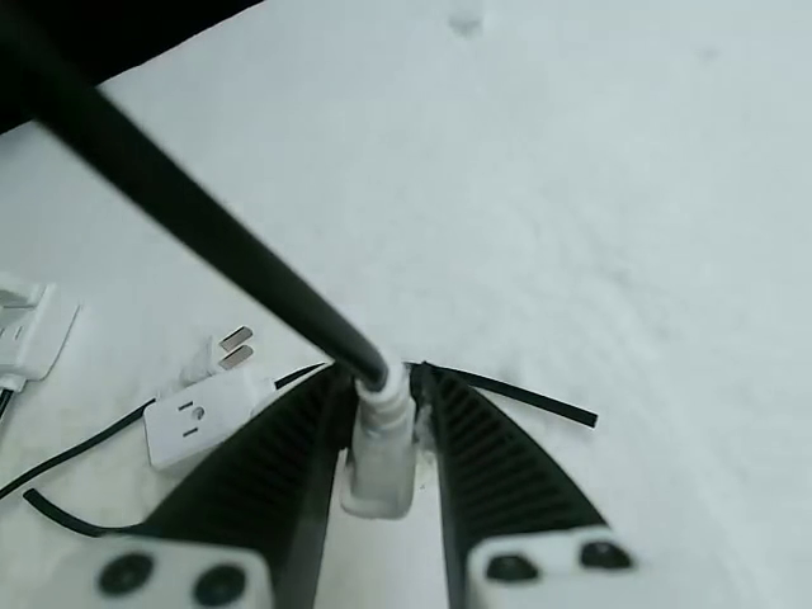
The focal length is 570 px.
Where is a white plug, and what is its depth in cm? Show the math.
Position in the image: (378, 467)
Opposite edges: (352, 433), (418, 442)
Size in pixels = √((418 − 352)² + (442 − 433)²) = 67 px
Actual size ≈ 1.4 cm
Depth = focal length × actual size ÷ size in pixels = 570 × 1.4 ÷ 67 = 11.9 cm
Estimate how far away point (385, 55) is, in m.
0.323
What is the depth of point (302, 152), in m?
0.307
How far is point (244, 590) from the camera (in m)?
0.070
